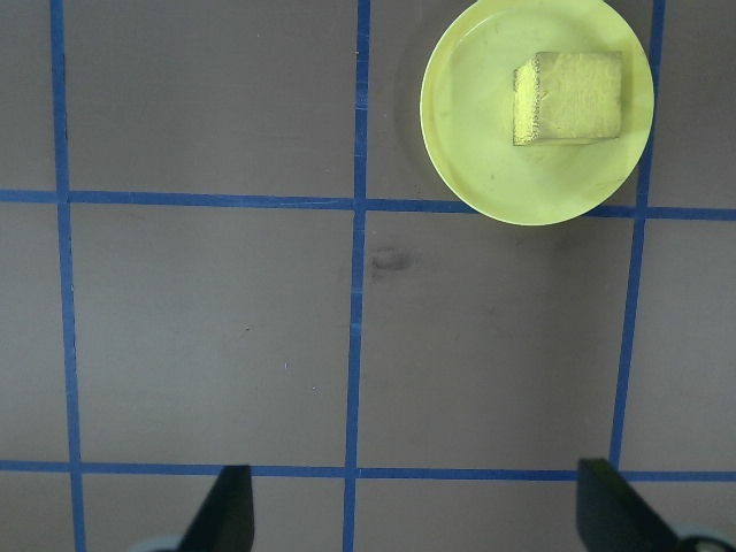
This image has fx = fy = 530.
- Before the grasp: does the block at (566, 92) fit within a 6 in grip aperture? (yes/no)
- yes
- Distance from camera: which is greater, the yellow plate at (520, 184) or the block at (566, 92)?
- the yellow plate
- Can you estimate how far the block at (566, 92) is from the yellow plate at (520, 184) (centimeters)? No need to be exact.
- 8 cm
